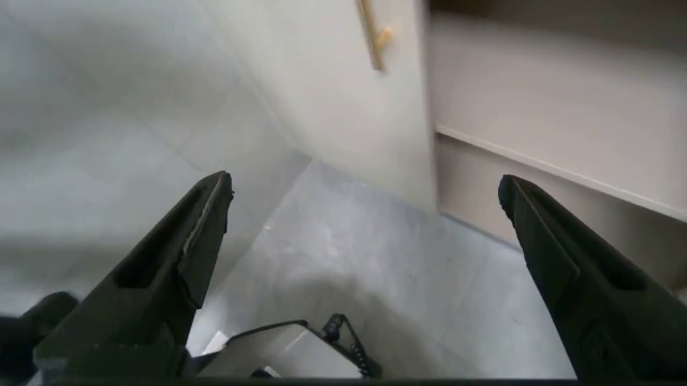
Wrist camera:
The spot at <236, 362> from the spot at <648, 243>, distance (centimetres)? -> 76.9
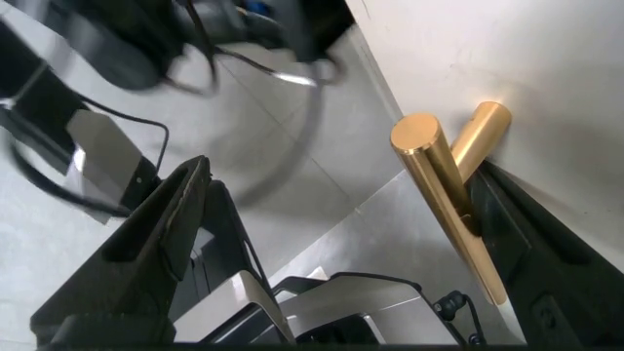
The spot at <406, 308> from the spot at <235, 323>, distance (centimetres)? -> 32.3
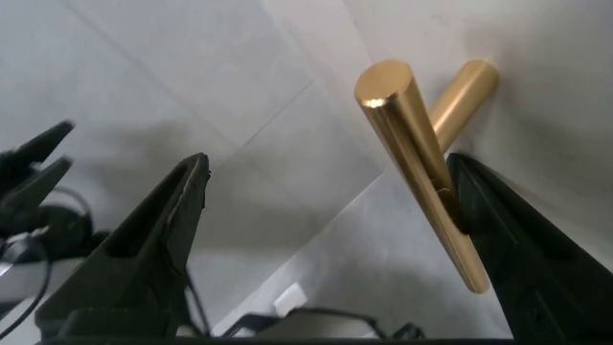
The spot at <284, 328> from the spot at <292, 327>, distance (centimetres)? -> 1.6
